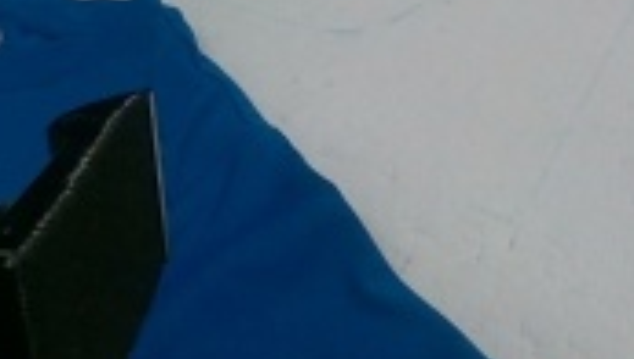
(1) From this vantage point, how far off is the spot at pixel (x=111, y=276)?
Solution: 9.3 centimeters.
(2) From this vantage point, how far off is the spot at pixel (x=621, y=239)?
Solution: 21.9 centimeters.
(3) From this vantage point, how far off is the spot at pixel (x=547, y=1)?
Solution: 29.2 centimeters.
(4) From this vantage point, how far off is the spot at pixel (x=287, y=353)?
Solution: 20.0 centimeters.
